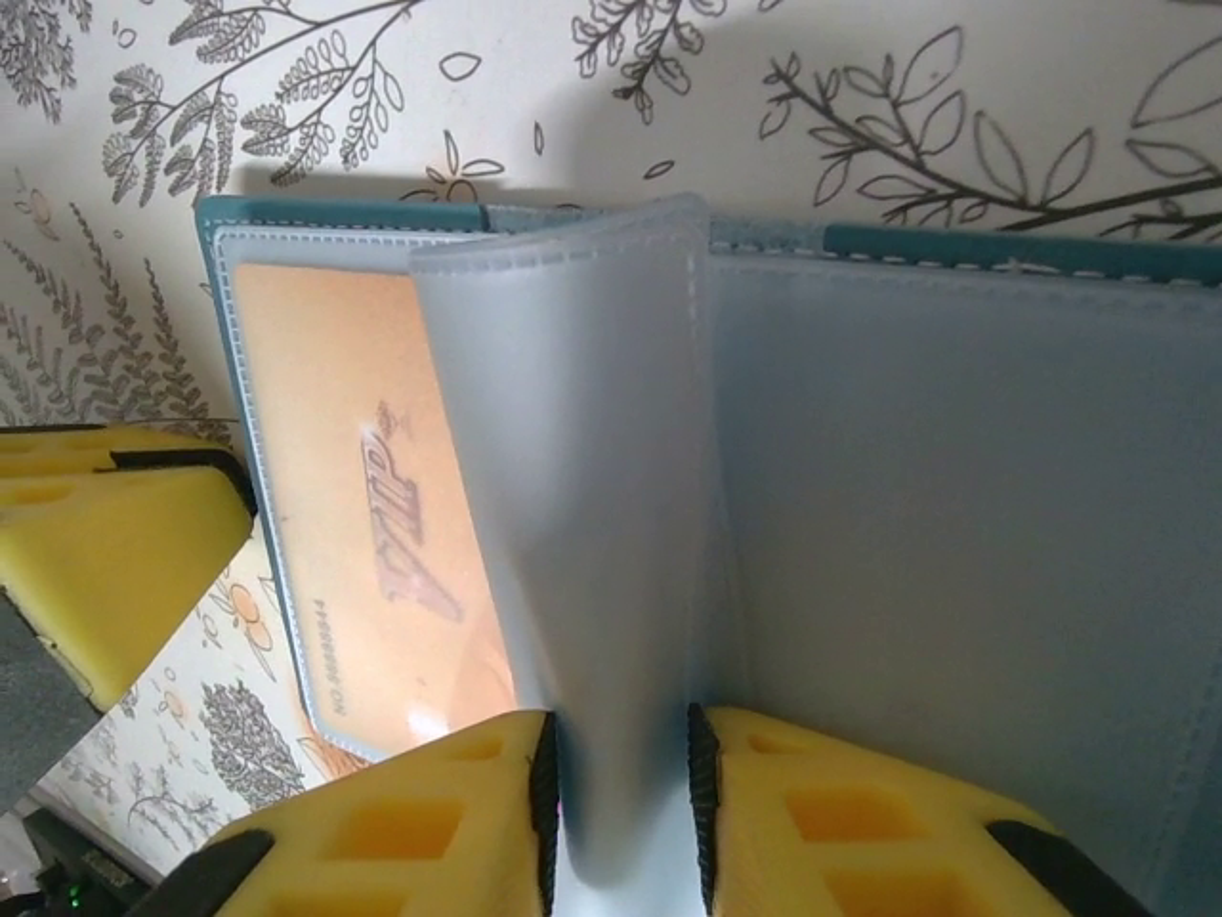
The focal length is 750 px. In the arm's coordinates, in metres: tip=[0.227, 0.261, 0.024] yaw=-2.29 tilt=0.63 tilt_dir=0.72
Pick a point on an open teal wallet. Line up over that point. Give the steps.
Open teal wallet: at (993, 249)
Going straight down, the gripper lands at: (626, 742)
Gap right in the picture ≈ 0.031 m
Gap up in the picture ≈ 0.060 m
Picture right, in the arm's axes = (cos(yaw), sin(yaw)) = (cos(-2.29), sin(-2.29)) = (-0.659, -0.752)
Picture up, in the arm's axes = (-sin(yaw), cos(yaw)) = (0.752, -0.659)
Move = gap right × picture right + gap up × picture up = 0.031 × (-0.659, -0.752) + 0.060 × (0.752, -0.659) = (0.025, -0.063) m
Target = tip + move = (0.227, 0.261) + (0.025, -0.063) = (0.252, 0.198) m
Distance to move = √(0.025² + (-0.063)²) = 0.068 m
Lined up before moving (within 0.02 m)? 0.068 ≥ 0.02, so no
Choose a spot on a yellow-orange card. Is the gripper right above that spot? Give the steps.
Yellow-orange card: at (373, 554)
Going straight down, the gripper lands at: (626, 742)
Gap right in the picture ≈ -0.048 m
Gap up in the picture ≈ 0.012 m
Picture right, in the arm's axes = (cos(yaw), sin(yaw)) = (cos(-2.29), sin(-2.29)) = (-0.659, -0.752)
Picture up, in the arm's axes = (-sin(yaw), cos(yaw)) = (0.752, -0.659)
Move = gap right × picture right + gap up × picture up = -0.048 × (-0.659, -0.752) + 0.012 × (0.752, -0.659) = (0.041, 0.028) m
Target = tip + move = (0.227, 0.261) + (0.041, 0.028) = (0.268, 0.289) m
Distance to move = √(0.041² + 0.028²) = 0.050 m
Lined up (within 0.02 m)? 0.050 ≥ 0.02, so no
